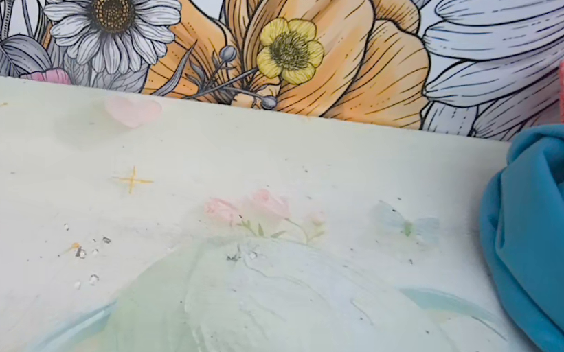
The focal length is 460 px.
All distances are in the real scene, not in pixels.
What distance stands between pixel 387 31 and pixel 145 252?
0.968ft

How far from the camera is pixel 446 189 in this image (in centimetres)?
41.7

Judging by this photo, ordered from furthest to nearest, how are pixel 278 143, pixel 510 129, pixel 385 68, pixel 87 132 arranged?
pixel 510 129 → pixel 385 68 → pixel 278 143 → pixel 87 132

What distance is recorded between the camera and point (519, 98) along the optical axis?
1.691 feet

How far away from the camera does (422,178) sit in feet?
1.387

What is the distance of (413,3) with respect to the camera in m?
0.454

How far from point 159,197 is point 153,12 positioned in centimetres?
18.7

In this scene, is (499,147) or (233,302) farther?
(499,147)

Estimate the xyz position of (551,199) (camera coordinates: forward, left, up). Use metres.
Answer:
(0.335, -0.143, -0.014)

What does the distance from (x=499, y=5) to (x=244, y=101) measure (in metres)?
0.210

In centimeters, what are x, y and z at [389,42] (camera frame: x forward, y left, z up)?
(47.0, -8.4, 10.9)

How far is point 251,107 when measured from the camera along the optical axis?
489 millimetres

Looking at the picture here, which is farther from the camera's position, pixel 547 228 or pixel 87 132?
pixel 87 132

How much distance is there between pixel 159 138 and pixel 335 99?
190 mm

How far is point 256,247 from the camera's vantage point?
1.028 feet

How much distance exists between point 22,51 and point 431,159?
385 millimetres

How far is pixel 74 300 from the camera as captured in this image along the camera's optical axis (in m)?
0.238

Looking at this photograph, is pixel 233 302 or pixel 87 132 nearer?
pixel 233 302

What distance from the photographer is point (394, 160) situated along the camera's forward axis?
0.433 m

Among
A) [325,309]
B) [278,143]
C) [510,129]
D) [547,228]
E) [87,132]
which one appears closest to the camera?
[325,309]

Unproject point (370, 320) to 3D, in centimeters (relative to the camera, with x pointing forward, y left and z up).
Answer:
(29.5, -4.5, -7.7)

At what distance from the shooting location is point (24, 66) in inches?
16.81
